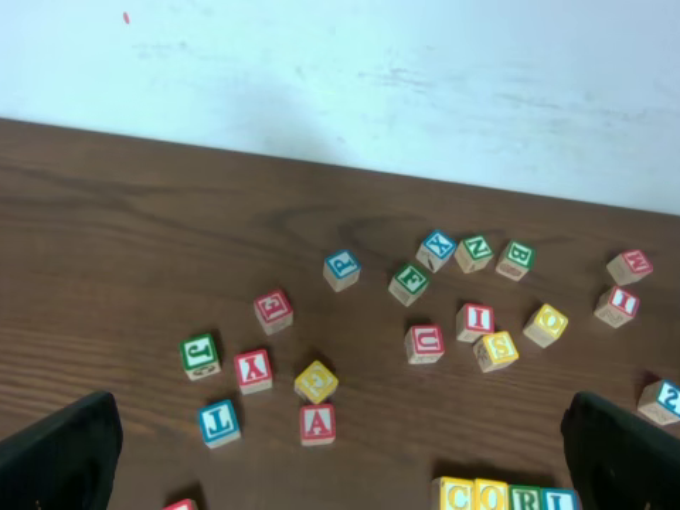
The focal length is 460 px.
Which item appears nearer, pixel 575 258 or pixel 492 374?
pixel 492 374

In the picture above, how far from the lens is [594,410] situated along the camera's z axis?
84 mm

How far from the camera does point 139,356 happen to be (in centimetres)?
45.3

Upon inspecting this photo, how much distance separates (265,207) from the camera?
560mm

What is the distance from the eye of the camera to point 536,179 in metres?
0.594

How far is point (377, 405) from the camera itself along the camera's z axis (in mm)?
453

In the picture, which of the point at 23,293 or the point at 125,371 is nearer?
the point at 125,371

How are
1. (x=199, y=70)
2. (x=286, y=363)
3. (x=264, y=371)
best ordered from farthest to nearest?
(x=199, y=70), (x=286, y=363), (x=264, y=371)

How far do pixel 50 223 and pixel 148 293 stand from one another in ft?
0.492

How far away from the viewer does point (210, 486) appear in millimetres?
402

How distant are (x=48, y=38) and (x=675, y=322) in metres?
0.771

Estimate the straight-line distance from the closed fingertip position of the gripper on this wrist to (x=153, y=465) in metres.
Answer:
0.383

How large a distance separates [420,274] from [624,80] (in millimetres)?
285

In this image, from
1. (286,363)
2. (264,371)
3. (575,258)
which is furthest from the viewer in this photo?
(575,258)

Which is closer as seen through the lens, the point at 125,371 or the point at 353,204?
the point at 125,371

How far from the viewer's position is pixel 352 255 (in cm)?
50.1

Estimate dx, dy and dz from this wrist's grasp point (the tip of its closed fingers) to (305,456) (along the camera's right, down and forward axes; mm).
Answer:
(-31, 152, 327)

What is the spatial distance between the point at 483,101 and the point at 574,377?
31.3 centimetres

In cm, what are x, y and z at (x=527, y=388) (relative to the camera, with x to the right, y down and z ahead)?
(19.5, 13.9, 47.8)

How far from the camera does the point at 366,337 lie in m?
0.488

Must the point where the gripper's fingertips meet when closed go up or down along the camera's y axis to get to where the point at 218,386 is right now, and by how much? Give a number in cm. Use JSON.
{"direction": "down", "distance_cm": 9.4}

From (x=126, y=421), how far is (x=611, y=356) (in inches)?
19.92

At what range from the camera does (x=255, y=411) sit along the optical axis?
1.436 feet

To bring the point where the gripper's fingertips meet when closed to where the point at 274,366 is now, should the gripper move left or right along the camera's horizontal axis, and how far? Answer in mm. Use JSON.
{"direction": "left", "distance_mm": 65}

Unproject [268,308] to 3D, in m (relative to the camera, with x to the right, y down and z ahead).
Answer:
(-0.072, 0.053, 0.461)

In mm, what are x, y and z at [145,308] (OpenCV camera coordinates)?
(-203, 55, 478)

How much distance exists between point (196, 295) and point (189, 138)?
0.725 ft
